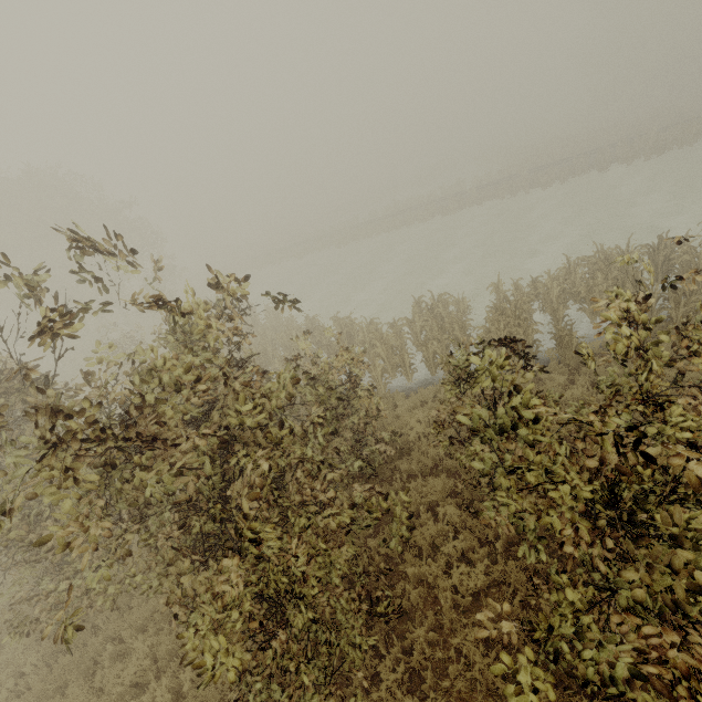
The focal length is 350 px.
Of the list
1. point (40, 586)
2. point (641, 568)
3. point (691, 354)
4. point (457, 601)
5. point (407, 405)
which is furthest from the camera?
point (407, 405)

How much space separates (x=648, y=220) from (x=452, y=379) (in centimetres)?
2105

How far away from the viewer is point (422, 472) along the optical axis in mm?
9001

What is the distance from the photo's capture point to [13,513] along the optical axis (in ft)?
9.17

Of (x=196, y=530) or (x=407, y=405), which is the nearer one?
(x=196, y=530)

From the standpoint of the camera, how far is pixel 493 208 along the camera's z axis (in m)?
32.3

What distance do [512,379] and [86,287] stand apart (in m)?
33.2

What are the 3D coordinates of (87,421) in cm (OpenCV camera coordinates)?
(-263, 71, 354)

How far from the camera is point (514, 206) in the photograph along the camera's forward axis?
3039 centimetres

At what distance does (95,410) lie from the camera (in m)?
3.58

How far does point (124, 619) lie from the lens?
8.00 metres

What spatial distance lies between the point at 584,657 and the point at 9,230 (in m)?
34.1

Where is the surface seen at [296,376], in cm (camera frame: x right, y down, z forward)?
(-92, 43, 602)

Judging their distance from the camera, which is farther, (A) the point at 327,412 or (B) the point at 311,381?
(B) the point at 311,381

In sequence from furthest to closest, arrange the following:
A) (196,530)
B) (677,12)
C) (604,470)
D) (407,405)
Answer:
(677,12) > (407,405) > (196,530) > (604,470)

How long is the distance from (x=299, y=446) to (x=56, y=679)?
704 centimetres

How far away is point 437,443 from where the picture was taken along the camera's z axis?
211 inches

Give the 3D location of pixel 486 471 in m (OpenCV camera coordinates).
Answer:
(1.22, 1.08, 3.17)

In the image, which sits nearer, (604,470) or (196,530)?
(604,470)

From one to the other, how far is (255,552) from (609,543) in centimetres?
286

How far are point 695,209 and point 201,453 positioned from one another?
82.1 feet

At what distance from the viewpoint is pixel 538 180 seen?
3102 cm

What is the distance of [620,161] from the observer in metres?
28.1
